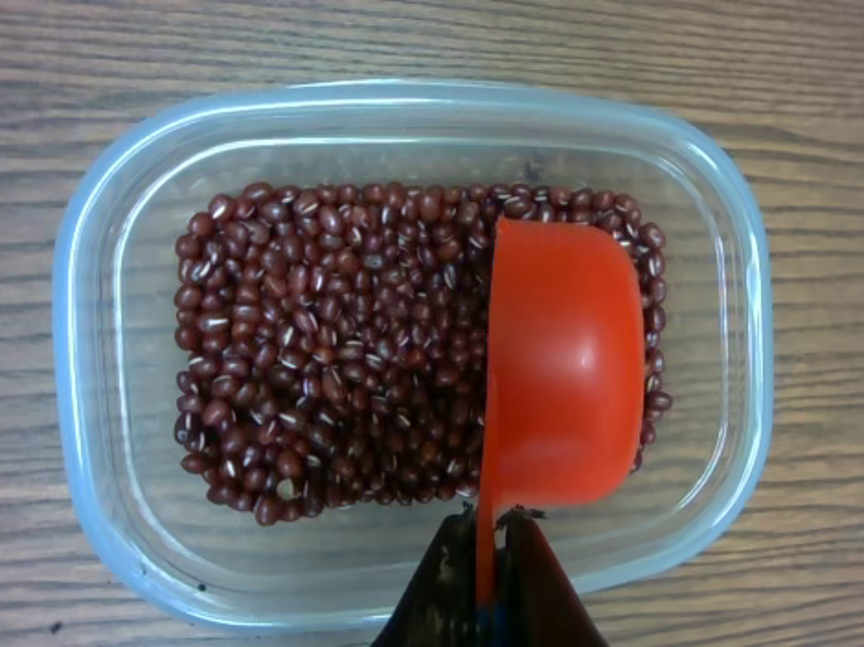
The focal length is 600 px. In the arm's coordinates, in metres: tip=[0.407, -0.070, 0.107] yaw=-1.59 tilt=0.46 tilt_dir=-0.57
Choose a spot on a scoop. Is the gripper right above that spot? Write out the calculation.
Scoop: pixel (565, 405)
Going straight down, the gripper lands at: (436, 440)
Error right in the picture: about 0.016 m
Error up in the picture: about 0.019 m
Picture right, in the arm's axes = (cos(yaw), sin(yaw)) = (cos(-1.59), sin(-1.59)) = (-0.019, -1.000)
Picture up, in the arm's axes = (-sin(yaw), cos(yaw)) = (1.000, -0.019)
Move = error right * picture right + error up * picture up = 0.016 * (-0.019, -1.000) + 0.019 * (1.000, -0.019) = (0.019, -0.016) m
Target = tip + move = (0.407, -0.070) + (0.019, -0.016) = (0.426, -0.086) m
Distance to move = sqrt(0.019^2 + (-0.016)^2) = 0.025 m
Lined up (within 0.02 m)? 0.025 >= 0.02, so no
